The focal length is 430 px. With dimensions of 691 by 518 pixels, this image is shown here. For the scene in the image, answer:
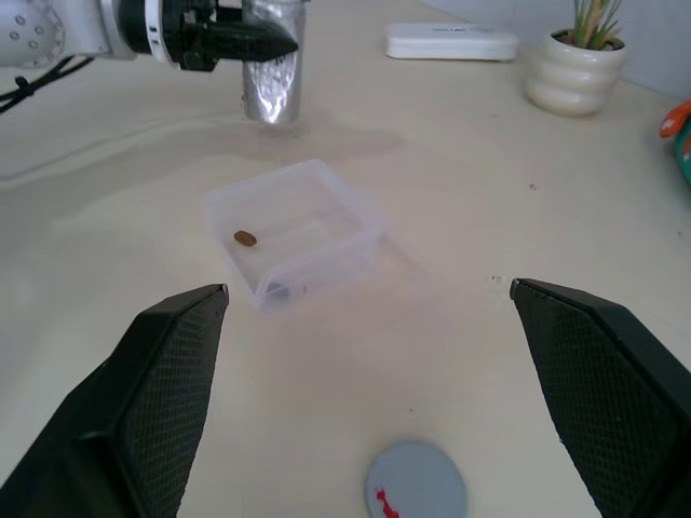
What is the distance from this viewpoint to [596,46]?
0.485 m

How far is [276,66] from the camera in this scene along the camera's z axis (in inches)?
14.11

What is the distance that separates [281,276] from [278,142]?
8.60 inches

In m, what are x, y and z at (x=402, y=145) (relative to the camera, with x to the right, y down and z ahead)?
(0.073, -0.122, 0.454)

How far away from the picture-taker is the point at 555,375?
0.083 m

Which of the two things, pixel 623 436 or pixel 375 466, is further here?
pixel 375 466

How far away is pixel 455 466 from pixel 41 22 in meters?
0.395

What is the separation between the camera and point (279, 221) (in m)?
0.358

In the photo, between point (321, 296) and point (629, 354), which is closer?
point (629, 354)

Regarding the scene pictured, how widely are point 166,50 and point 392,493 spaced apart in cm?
34.5

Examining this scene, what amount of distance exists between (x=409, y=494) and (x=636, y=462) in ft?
0.557

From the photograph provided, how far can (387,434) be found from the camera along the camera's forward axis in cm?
23.3

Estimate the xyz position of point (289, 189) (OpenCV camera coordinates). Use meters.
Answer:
(-0.039, -0.061, 0.372)

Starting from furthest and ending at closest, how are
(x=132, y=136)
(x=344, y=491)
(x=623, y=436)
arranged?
(x=132, y=136)
(x=344, y=491)
(x=623, y=436)

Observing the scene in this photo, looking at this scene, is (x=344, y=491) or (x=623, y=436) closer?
(x=623, y=436)

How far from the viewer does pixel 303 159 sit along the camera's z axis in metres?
0.428

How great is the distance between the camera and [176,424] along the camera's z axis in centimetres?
7.1

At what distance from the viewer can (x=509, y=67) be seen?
2.042ft

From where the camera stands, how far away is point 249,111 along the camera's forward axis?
38.8 cm

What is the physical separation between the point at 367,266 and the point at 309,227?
2.52 inches

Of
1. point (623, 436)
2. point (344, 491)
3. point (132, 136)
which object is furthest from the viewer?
point (132, 136)

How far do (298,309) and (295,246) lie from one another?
2.49 inches

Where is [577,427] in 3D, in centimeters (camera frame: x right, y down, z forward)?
(4.4, 3.0, 7.5)
